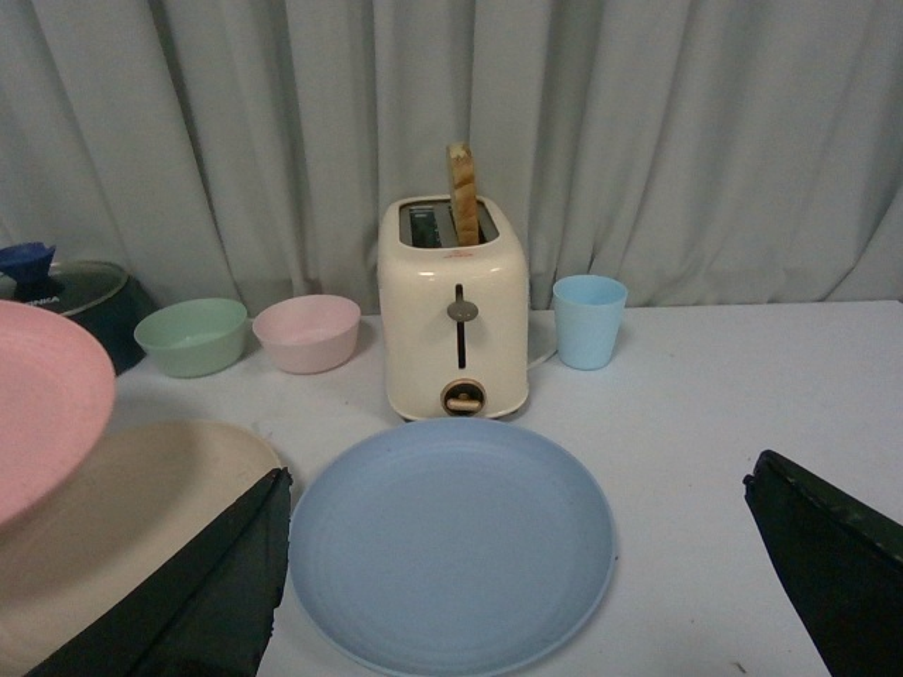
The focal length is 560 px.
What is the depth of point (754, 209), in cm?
64.7
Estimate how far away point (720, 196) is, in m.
0.632
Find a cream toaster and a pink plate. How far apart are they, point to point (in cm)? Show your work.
Cream toaster: at (453, 302), depth ≈ 45.9 cm
Pink plate: at (58, 377), depth ≈ 40.3 cm
Difference across the image ≈ 29.2 cm
Depth difference = 45.9 − 40.3 = 5.6 cm
Straight-line distance = √(difference across the image² + depth difference²) = √(29.2² + 5.6²) = 29.7 cm
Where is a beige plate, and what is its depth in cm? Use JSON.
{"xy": [155, 483], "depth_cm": 46.3}
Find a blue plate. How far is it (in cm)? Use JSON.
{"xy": [453, 543], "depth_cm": 40.5}
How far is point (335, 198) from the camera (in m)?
0.615
